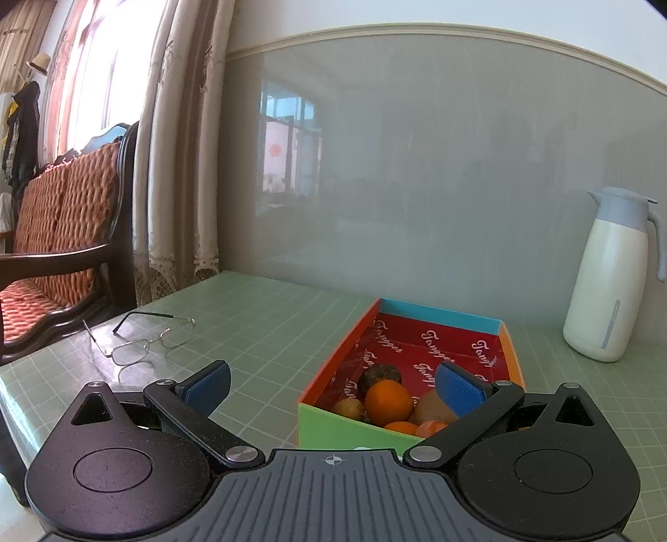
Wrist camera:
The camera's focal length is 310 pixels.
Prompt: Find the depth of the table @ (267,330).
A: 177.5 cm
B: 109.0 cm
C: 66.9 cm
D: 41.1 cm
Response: D

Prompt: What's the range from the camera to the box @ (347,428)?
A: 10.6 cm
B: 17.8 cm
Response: B

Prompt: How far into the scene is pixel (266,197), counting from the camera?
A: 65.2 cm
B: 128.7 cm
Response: A

